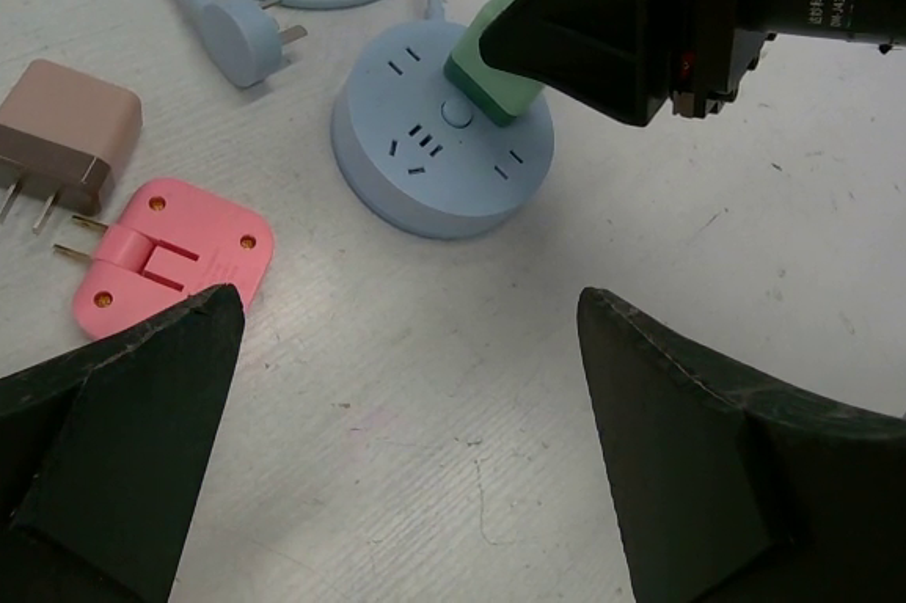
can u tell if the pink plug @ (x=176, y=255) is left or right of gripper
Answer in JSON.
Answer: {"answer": "left"}
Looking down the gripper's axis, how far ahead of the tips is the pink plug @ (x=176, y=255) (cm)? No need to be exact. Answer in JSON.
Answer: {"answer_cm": 5}
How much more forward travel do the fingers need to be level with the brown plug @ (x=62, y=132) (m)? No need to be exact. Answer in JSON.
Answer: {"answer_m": 0.08}
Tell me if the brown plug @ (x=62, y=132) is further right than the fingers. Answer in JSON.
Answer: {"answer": false}
